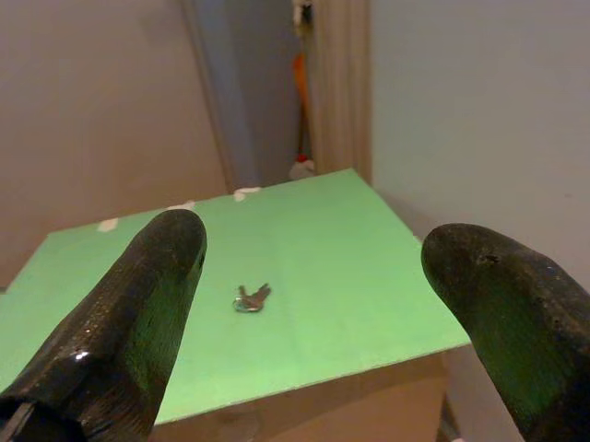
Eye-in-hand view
From the viewpoint of this photo, the spot at (580, 37) is 28 cm away.
The camera sees the keys near (249, 299) at a depth of 42 cm.
Seen from the camera, the spot at (133, 275) lies at a depth of 7 cm.
The distance between the camera and the spot at (208, 367) comes out to 35 cm.
The spot at (572, 284) sits 7 cm from the camera.
Between the spot at (309, 105) and the spot at (329, 416), the one more in the foreground is the spot at (329, 416).
The Euclidean distance from the spot at (329, 416) to the keys near (249, 299) measures 15 cm.
